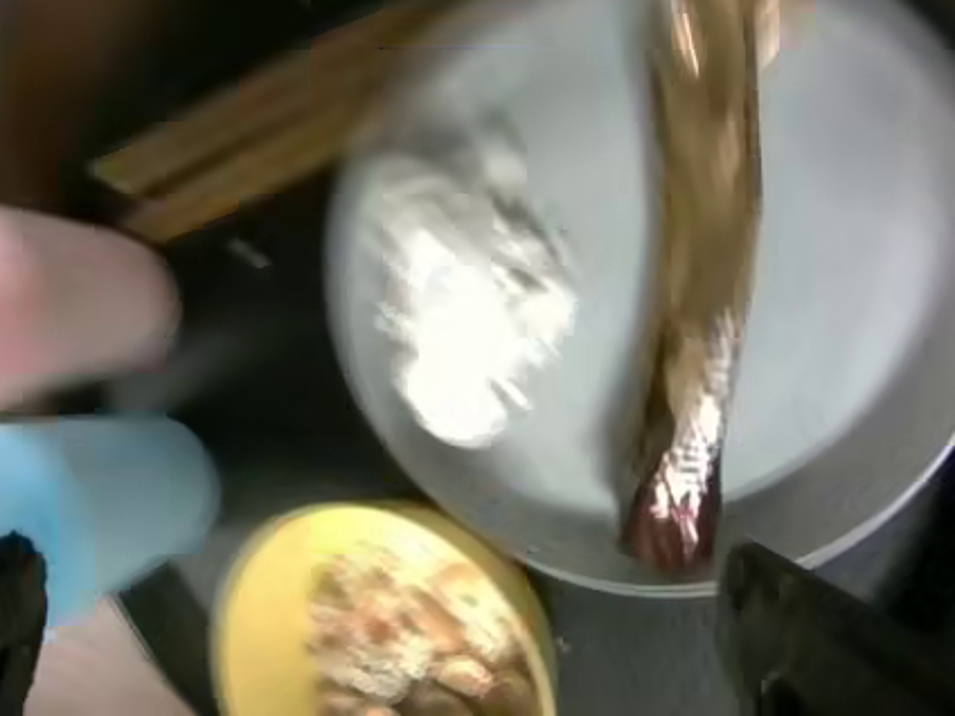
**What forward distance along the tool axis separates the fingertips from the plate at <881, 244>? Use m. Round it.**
0.12

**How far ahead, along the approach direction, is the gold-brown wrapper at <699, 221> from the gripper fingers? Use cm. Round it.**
14

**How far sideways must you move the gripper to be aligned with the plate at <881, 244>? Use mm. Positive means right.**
142

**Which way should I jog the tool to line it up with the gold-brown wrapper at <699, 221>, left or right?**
right

